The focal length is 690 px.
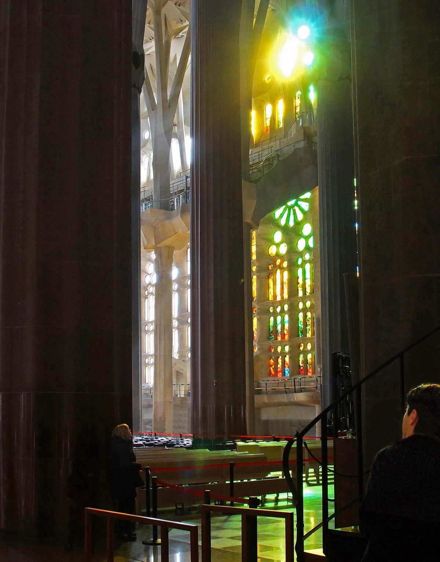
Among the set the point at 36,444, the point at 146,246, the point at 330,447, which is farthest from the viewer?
the point at 146,246

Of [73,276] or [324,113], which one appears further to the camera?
[324,113]

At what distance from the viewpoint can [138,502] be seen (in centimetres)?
871

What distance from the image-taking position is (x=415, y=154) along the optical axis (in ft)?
20.6

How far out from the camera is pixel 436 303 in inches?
234

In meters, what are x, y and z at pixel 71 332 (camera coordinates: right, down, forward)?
(-1.69, 0.58, 7.89)

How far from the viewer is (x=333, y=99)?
683 inches

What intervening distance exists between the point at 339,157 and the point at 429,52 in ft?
35.7

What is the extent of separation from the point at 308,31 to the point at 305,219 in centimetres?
1437

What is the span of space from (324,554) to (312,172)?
25.9 m

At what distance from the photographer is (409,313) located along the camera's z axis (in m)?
6.01

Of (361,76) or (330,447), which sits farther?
(330,447)

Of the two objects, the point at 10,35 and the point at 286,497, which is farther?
the point at 286,497

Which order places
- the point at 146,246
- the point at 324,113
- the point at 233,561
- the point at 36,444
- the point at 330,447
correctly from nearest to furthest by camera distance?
the point at 233,561
the point at 36,444
the point at 330,447
the point at 324,113
the point at 146,246

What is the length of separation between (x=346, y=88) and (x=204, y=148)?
4023 millimetres

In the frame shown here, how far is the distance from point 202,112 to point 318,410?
16.0m

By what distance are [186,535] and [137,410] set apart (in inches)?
724

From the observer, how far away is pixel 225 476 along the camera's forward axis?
10.1 metres

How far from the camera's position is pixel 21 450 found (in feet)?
25.0

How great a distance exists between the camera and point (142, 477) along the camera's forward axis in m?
9.88

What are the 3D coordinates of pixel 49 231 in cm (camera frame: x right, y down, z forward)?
(-197, -57, 798)

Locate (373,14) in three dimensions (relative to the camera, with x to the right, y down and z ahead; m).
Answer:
(1.49, -2.57, 6.70)

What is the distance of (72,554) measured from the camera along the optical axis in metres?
6.78
